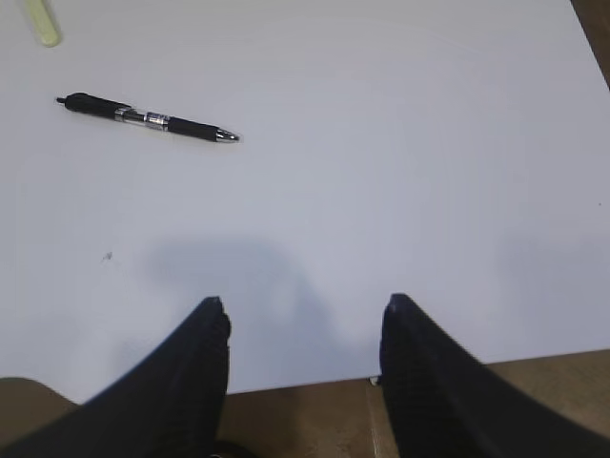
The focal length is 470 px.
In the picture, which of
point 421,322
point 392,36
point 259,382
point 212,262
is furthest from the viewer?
point 392,36

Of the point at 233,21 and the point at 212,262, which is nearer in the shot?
the point at 212,262

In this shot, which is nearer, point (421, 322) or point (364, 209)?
point (421, 322)

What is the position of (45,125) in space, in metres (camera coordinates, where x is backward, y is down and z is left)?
(-0.367, -0.067, 0.203)

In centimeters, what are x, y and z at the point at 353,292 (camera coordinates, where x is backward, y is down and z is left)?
(-31.8, 5.5, -3.2)

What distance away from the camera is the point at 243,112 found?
1.215 feet

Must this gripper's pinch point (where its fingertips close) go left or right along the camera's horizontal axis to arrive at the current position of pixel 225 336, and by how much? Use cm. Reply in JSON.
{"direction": "left", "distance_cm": 1.8}

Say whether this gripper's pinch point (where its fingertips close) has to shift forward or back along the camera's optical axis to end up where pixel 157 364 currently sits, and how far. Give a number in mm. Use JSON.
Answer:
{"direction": "back", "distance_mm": 38}

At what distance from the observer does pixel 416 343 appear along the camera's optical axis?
3.58 inches

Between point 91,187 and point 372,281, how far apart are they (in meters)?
0.216

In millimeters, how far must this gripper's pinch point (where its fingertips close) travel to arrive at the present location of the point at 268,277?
203

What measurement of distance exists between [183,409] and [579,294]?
12.36 inches

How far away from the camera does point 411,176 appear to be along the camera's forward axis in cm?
34.8

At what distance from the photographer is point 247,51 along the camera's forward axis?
39.2cm

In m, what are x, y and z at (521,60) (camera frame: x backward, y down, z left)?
(-0.385, -0.123, -0.176)

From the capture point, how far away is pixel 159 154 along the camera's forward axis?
14.04 inches

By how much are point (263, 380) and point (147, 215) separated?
5.60 inches

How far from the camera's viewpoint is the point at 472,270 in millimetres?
323

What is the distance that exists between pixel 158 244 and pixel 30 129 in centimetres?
14.5

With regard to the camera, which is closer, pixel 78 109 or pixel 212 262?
pixel 212 262

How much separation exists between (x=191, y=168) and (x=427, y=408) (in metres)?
0.297

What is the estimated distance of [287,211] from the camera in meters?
0.339

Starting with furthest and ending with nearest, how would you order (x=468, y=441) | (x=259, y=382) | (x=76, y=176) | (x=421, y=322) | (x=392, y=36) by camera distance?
(x=392, y=36) → (x=76, y=176) → (x=259, y=382) → (x=421, y=322) → (x=468, y=441)

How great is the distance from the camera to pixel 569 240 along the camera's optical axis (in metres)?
0.330

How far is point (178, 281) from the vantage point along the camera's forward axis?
321 mm

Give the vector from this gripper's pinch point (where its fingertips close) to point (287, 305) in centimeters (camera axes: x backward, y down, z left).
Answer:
(-19.4, 3.8, 1.2)

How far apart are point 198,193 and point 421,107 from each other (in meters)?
0.185
